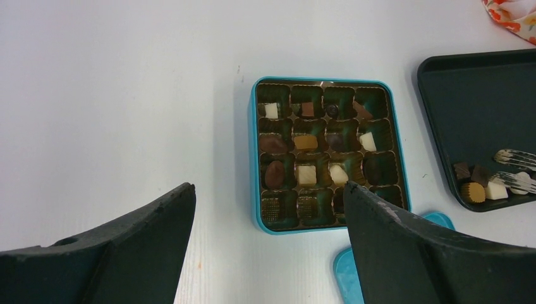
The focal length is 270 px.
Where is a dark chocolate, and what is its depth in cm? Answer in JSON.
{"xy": [274, 177], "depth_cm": 33.6}
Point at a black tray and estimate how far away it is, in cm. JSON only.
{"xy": [477, 87], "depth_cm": 45.1}
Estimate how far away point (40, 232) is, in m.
0.298
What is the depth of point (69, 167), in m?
0.318
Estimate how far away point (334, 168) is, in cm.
35.2
